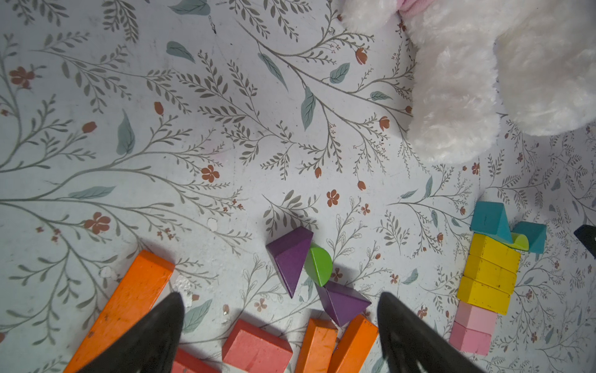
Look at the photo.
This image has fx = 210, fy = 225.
- the orange bar at column 317, row 343 left-right relation to gripper: right
- the lime-green half-round block at column 319, row 263 left-right relation to gripper: right
- the red block at column 253, row 350 left-right relation to gripper: left
- fingertip distance (the purple triangle at column 288, row 249): 0.086m
- depth reading for the orange bar at column 317, row 343: 0.206m
- forward gap from the gripper tips along the gripper's pointing direction to the red block at column 253, row 350: 0.041m
- forward reach from the gripper tips to the lime-green half-round block at column 319, row 263: 0.076m
